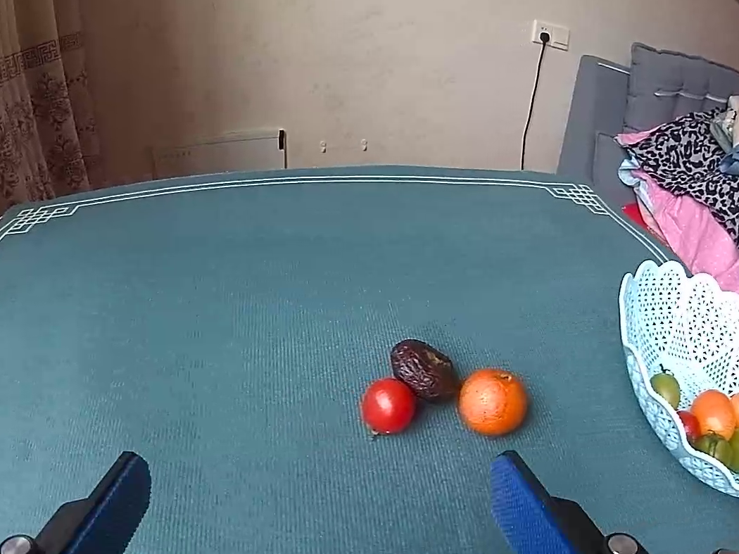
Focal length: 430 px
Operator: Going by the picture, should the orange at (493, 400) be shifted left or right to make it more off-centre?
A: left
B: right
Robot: B: right
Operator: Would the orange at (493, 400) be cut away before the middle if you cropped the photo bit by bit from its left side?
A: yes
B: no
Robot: B: no
